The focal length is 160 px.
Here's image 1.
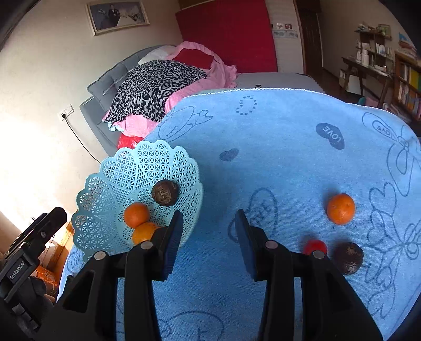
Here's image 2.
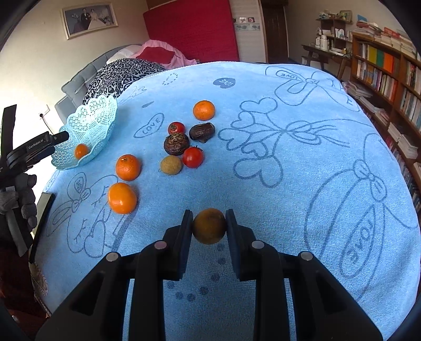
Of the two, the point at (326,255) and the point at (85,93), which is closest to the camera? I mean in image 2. the point at (326,255)
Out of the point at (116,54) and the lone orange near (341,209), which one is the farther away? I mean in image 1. the point at (116,54)
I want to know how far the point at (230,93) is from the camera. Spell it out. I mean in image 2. thirty-four centimetres
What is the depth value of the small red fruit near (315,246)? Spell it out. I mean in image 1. thirteen centimetres
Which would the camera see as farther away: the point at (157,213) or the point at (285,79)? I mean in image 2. the point at (285,79)
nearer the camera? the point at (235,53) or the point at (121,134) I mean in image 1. the point at (121,134)
